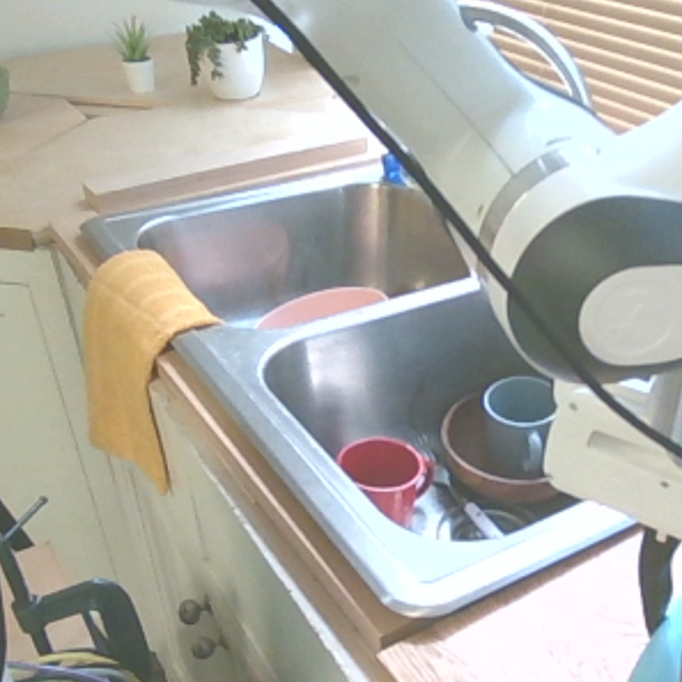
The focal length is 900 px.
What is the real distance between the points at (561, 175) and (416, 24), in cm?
9.7
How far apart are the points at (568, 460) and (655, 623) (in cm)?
12.4
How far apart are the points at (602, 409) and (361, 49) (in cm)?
22.4
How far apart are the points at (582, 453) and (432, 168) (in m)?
0.184
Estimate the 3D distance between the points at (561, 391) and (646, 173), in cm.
19.0
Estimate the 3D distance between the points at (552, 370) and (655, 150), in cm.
9.7
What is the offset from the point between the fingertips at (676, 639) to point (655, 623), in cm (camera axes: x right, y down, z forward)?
-1.6, -1.3, -1.2
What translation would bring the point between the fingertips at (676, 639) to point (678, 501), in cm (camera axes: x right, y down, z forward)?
-1.9, -9.3, -7.9
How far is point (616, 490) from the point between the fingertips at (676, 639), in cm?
12.4
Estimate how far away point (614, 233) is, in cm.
34.6
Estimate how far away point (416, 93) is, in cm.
41.2
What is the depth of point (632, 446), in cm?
50.4
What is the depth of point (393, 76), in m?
0.404
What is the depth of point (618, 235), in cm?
34.5
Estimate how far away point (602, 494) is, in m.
0.531
